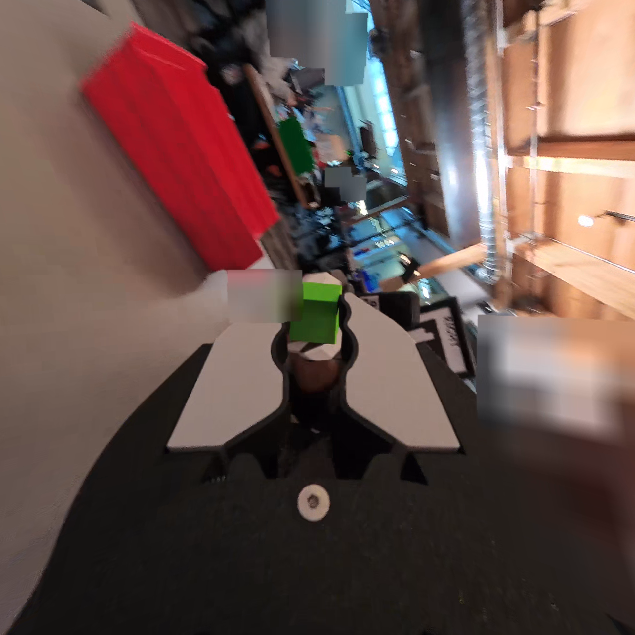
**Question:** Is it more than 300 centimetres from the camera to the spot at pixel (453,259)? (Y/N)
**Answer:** Y

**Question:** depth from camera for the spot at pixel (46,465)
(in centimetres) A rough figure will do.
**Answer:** 18 centimetres

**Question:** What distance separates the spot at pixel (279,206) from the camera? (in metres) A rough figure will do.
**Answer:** 4.08 metres

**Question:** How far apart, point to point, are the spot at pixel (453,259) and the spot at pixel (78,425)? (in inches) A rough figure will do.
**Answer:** 192 inches

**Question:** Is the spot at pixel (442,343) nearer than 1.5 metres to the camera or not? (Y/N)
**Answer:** Y

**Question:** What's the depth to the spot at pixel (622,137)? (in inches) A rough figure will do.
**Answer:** 96 inches

